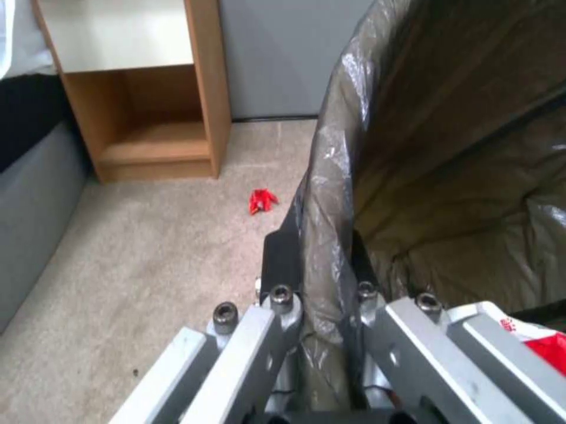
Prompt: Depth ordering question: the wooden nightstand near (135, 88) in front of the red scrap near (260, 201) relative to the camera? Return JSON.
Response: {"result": false}

